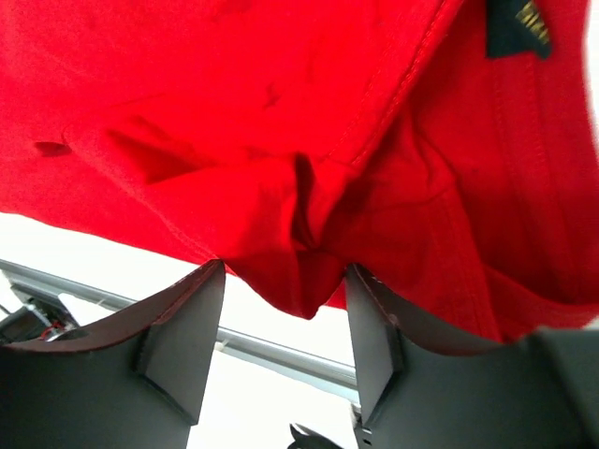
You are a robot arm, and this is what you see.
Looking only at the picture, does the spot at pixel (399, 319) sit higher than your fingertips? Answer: no
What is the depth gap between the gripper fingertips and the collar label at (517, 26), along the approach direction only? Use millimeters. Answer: 14 millimeters
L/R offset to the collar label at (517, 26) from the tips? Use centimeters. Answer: right 6.0 centimeters
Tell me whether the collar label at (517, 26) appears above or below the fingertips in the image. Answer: above
